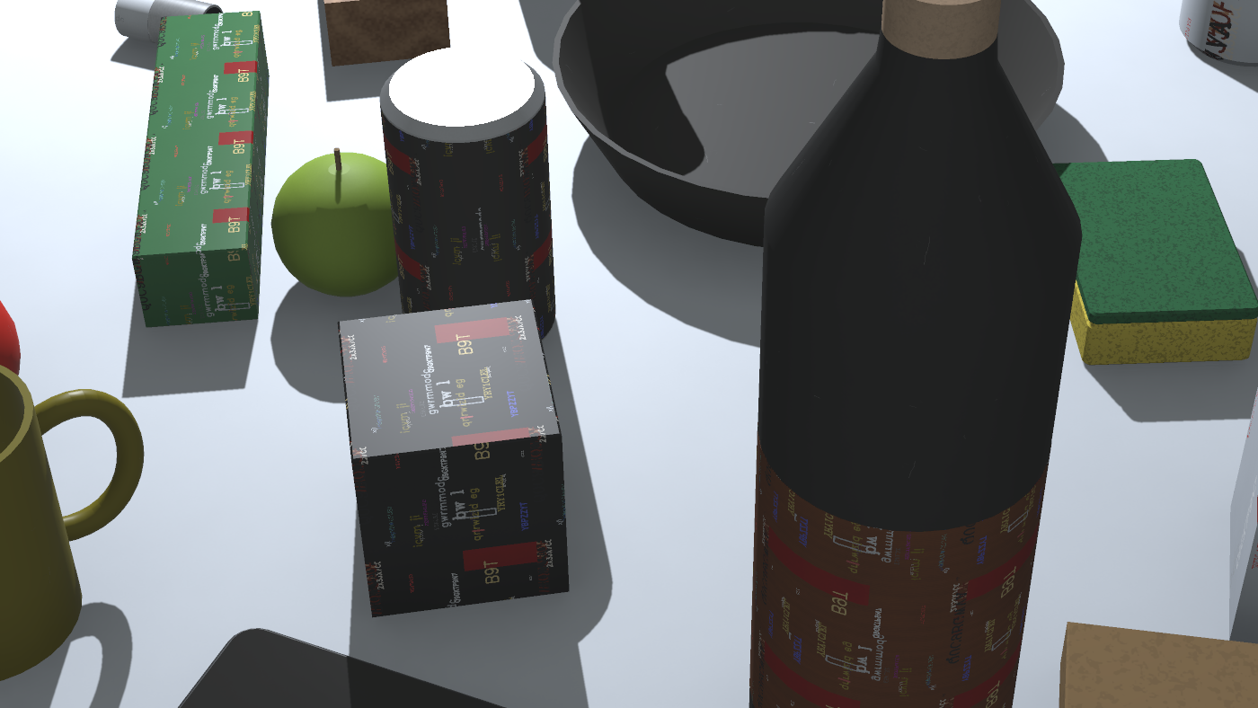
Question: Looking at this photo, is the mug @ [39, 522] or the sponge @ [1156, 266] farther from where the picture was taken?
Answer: sponge

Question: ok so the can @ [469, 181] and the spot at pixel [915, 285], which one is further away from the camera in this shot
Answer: can @ [469, 181]

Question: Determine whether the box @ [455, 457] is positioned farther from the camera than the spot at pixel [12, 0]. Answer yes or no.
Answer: no

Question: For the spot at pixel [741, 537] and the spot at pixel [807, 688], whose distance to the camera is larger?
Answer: spot at pixel [741, 537]

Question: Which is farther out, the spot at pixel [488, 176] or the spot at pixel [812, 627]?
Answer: spot at pixel [488, 176]

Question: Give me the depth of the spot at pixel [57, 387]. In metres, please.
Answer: 0.911

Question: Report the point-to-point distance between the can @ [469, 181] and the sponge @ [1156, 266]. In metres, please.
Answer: 0.294

